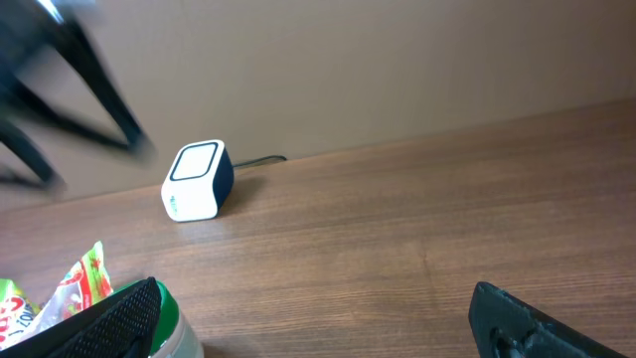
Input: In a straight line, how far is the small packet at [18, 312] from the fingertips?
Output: 0.394 m.
